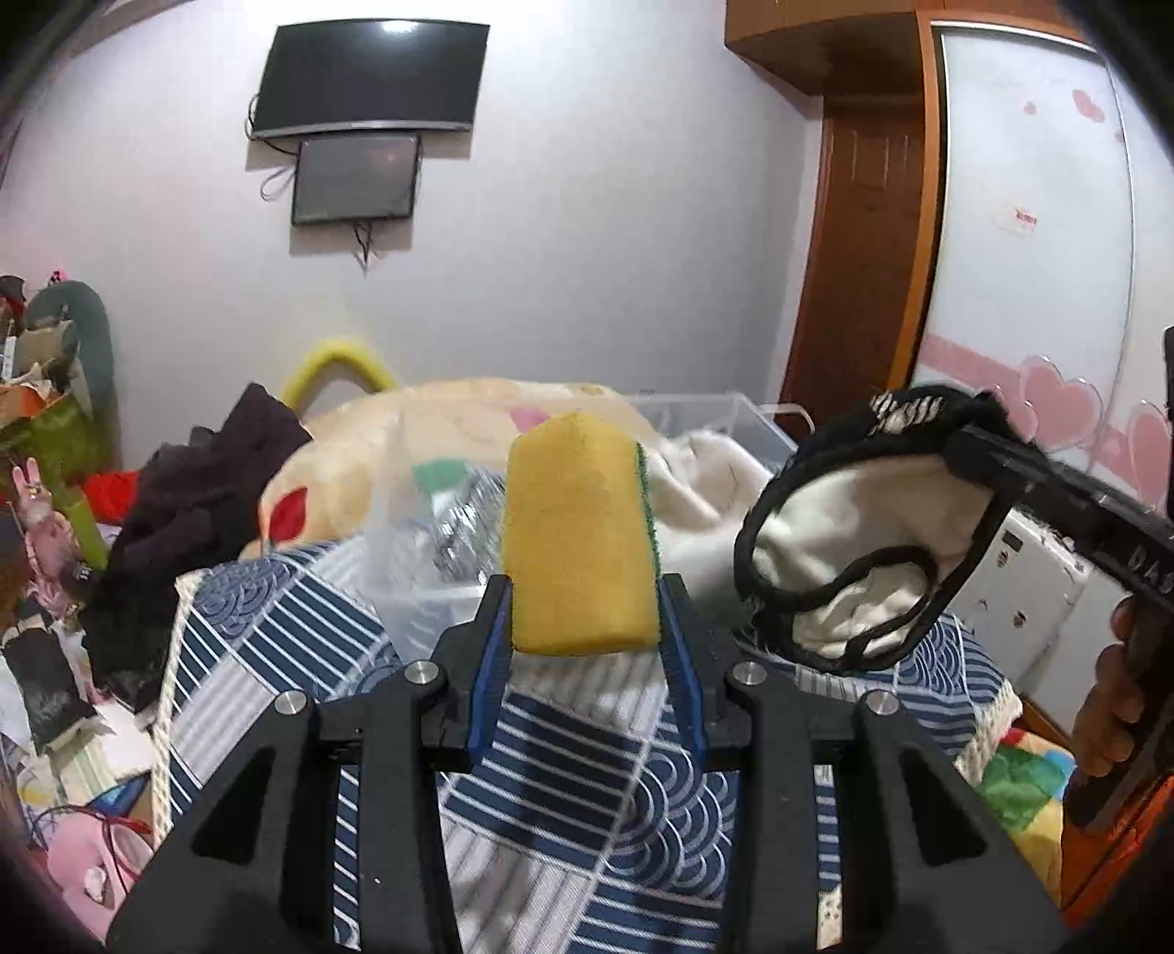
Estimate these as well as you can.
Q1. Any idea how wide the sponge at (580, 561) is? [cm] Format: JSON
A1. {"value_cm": 4.0}

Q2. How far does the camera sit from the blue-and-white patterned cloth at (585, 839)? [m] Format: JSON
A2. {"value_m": 0.143}

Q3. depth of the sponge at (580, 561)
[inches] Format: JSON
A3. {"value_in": 4.2}

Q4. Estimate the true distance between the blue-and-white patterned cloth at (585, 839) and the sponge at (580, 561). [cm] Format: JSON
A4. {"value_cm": 13.7}

